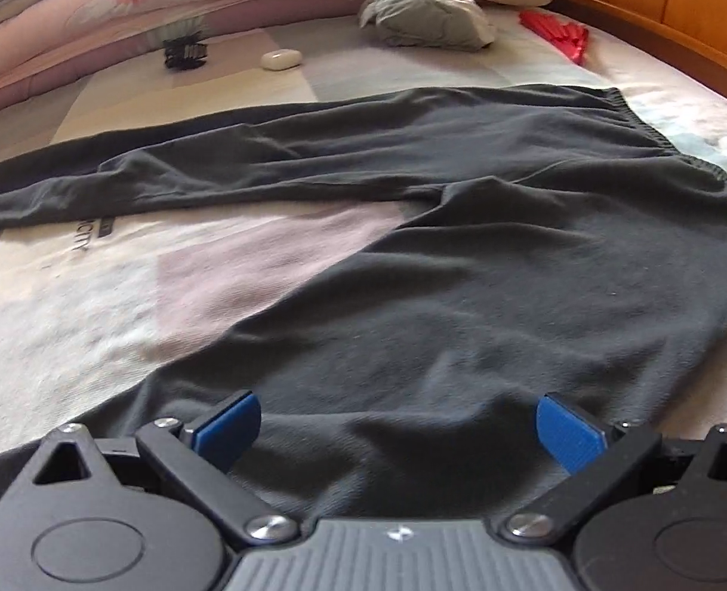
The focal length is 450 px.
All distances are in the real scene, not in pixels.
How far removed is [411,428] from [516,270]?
0.422ft

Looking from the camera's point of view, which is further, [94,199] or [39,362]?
[94,199]

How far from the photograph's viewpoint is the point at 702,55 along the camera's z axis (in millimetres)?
579

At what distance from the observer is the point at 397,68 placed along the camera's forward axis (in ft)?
1.694

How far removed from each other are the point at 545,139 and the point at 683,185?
0.133 m

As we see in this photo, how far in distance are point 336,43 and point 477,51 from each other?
21.6 centimetres

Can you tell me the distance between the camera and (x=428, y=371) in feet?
0.687

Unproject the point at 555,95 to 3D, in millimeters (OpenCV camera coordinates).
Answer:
(214, -228, 437)

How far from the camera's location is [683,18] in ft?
1.933

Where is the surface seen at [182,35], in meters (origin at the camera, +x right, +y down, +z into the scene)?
(-0.354, -0.490, 0.695)

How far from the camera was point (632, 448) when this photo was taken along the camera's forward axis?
78 mm

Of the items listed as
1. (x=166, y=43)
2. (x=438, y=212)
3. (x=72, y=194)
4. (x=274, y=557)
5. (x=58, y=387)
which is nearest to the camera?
(x=274, y=557)

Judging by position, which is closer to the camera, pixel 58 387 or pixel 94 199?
pixel 58 387

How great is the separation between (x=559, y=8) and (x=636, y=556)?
1.219 metres

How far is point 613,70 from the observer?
565 millimetres

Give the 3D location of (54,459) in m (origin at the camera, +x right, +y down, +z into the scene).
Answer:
(-0.068, 0.035, 0.075)

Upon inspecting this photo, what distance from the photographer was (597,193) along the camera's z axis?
0.312 metres

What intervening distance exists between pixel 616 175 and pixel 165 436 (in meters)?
0.357

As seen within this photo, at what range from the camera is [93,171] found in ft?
1.157

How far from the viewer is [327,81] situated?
491mm

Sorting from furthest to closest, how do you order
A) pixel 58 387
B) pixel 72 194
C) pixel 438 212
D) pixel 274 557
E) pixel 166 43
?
pixel 166 43 > pixel 72 194 > pixel 438 212 > pixel 58 387 > pixel 274 557

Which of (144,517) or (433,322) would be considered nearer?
(144,517)

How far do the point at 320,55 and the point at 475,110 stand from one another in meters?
0.285
